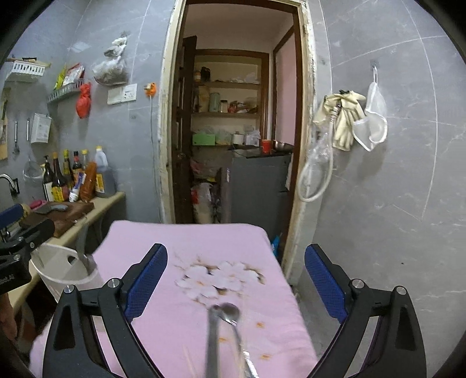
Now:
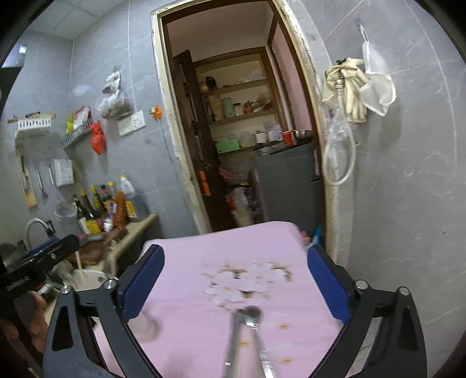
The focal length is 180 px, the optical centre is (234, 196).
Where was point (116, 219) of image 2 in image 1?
[83, 191]
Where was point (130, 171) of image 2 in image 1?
[108, 143]
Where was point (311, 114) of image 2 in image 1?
[298, 131]
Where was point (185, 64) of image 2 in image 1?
[188, 49]
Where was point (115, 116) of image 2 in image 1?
[108, 82]
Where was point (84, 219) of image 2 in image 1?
[50, 184]
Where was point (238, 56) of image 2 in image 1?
[240, 56]
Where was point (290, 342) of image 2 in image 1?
[267, 339]
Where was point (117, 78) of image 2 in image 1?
[123, 43]
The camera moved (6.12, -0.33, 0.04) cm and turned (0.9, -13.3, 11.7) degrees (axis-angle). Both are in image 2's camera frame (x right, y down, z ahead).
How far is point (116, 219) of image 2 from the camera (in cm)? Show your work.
Match in image 1: (83, 191)
Lens distortion: too large to triangulate
Depth by eye ≈ 77.5 cm
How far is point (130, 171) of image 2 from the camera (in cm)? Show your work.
Match in image 1: (108, 143)
Lens distortion: too large to triangulate
Depth by eye ≈ 84.5 cm
